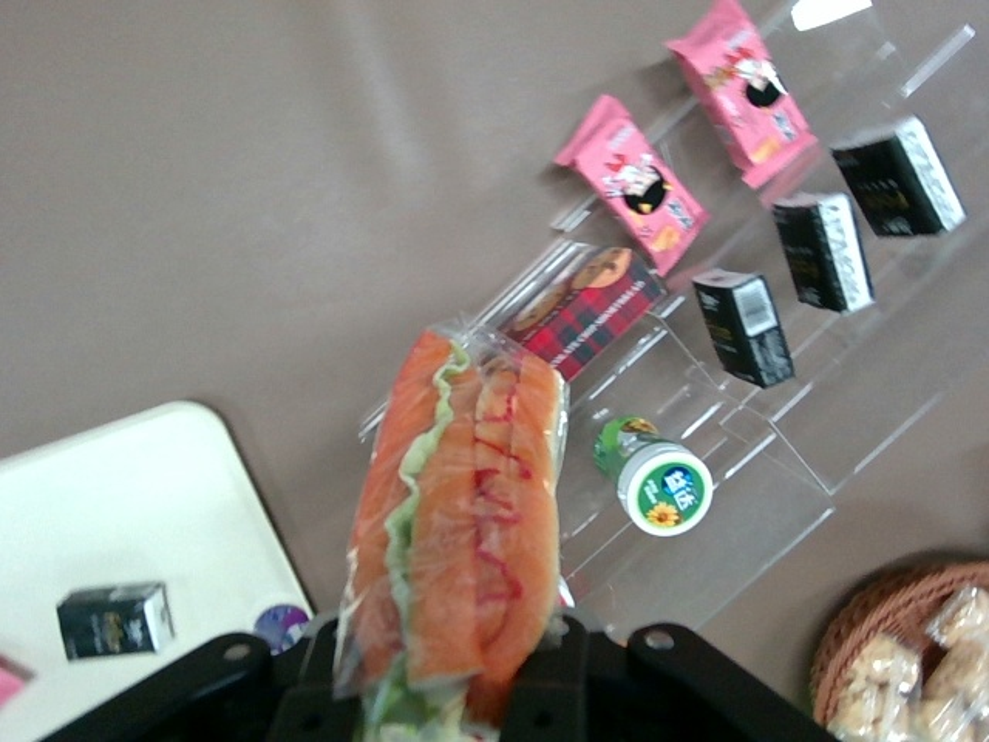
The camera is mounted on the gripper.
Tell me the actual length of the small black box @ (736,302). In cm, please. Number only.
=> 7.8
